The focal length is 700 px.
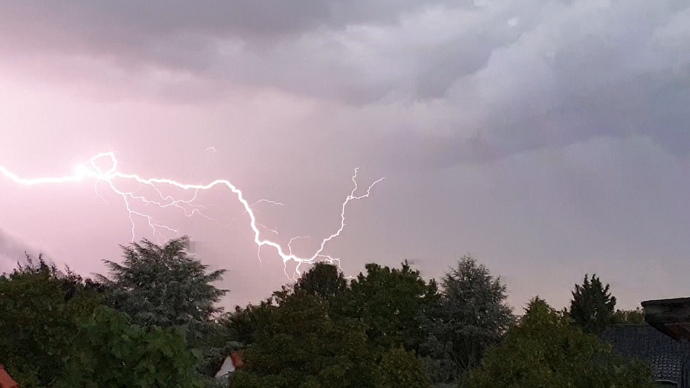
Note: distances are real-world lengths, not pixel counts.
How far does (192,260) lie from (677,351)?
109 feet

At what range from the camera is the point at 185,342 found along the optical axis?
30.5 ft

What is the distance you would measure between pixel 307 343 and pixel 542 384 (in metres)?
15.0

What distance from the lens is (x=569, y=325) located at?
25.8 metres

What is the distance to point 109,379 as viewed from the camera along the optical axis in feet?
30.0

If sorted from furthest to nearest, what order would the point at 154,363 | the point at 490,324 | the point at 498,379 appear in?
the point at 490,324 → the point at 498,379 → the point at 154,363

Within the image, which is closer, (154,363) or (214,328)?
(154,363)

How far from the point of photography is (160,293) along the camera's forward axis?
4097 cm

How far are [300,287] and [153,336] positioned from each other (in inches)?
2420

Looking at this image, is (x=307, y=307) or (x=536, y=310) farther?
(x=307, y=307)

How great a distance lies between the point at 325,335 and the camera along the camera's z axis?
3061cm

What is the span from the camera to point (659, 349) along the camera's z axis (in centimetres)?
4906

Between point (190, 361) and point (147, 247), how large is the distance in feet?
116

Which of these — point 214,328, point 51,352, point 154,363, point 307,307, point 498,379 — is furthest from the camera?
point 214,328

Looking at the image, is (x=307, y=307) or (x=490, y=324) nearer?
(x=307, y=307)

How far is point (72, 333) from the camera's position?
1491cm

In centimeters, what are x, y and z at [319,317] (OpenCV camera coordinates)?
(-113, 551, 3130)

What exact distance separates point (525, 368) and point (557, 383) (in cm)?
288

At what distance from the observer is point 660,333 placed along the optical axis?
51.4 metres

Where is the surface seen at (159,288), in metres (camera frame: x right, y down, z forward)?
(-10.90, 5.56, 41.03)

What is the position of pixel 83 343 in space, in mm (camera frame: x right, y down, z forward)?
(-3521, 2016, 9414)

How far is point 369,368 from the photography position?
2938cm

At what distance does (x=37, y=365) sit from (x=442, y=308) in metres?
41.3
